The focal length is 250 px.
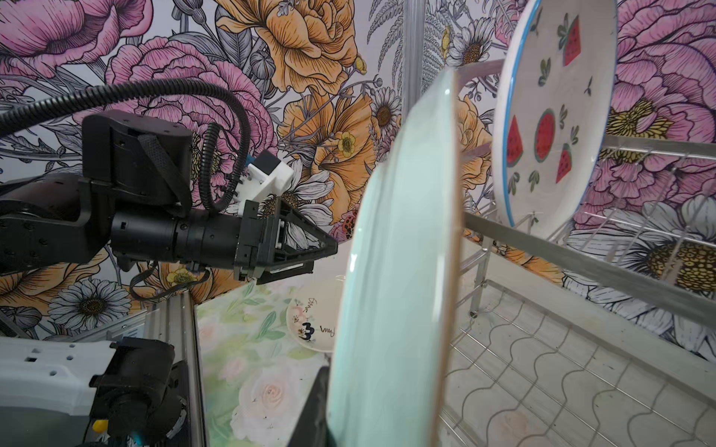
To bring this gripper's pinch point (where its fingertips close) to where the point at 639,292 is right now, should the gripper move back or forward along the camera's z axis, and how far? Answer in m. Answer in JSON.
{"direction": "forward", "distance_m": 0.023}

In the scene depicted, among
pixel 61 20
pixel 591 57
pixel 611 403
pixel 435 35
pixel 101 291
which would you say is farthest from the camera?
pixel 435 35

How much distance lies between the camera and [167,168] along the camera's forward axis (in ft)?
0.695

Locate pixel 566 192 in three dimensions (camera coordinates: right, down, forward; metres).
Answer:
(0.229, -0.045, 0.266)

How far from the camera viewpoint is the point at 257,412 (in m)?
0.396

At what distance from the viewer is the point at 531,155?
0.700 feet

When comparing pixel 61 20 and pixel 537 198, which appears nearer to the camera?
pixel 537 198

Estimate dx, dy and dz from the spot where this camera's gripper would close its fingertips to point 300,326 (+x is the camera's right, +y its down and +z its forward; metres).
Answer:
(-0.104, 0.123, 0.423)

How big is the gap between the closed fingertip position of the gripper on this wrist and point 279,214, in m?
0.177

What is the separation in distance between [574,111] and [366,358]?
316 mm

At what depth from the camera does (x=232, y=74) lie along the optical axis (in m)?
0.517

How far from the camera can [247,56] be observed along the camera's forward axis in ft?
1.703

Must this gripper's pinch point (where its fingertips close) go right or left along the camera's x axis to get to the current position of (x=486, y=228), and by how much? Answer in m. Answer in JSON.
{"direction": "right", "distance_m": 0.090}

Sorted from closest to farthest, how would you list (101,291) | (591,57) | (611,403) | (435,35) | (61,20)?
1. (591,57)
2. (611,403)
3. (61,20)
4. (101,291)
5. (435,35)

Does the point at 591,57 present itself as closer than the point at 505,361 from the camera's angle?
Yes

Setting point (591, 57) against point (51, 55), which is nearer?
point (591, 57)

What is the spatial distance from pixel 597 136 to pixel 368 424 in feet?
1.196

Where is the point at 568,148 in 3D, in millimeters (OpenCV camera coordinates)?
(223, -85, 256)

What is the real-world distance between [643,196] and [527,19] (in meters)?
0.477

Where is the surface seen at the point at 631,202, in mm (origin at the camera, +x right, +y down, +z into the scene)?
(489, -57, 437)

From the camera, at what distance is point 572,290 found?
1.832ft

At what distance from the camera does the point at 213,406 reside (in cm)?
40.8

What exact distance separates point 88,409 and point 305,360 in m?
0.280

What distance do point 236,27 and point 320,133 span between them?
0.843ft

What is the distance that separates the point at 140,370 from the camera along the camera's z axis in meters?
0.311

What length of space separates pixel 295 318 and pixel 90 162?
41.1 centimetres

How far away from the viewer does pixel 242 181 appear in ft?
0.993
